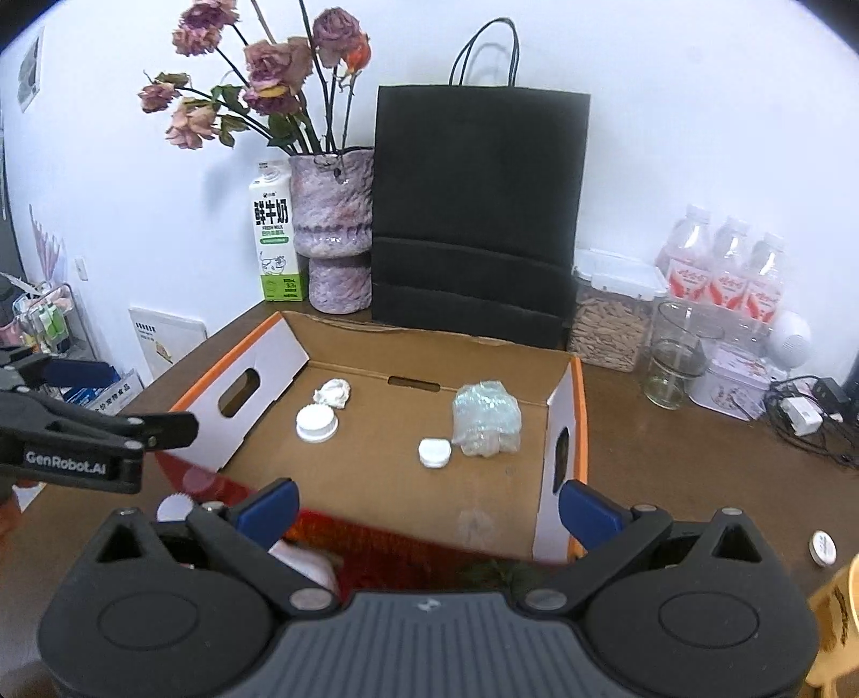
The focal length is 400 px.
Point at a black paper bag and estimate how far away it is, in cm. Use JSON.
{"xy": [475, 215], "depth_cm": 43.2}
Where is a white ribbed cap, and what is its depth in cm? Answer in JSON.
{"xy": [317, 424], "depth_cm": 36.8}
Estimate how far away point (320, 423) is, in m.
0.370
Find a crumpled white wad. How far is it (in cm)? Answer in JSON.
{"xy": [333, 393], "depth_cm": 40.3}
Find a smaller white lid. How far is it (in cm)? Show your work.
Position in the image: (434, 454)
Endpoints: (418, 453), (451, 453)
Size in pixels = 451 - 418 = 33 px
Actual size ≈ 2.9 cm
Distance from the camera = focal length * actual size / size in pixels = 400 * 2.9 / 33 = 35.2 cm
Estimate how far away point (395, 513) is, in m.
0.311
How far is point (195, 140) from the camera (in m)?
0.374
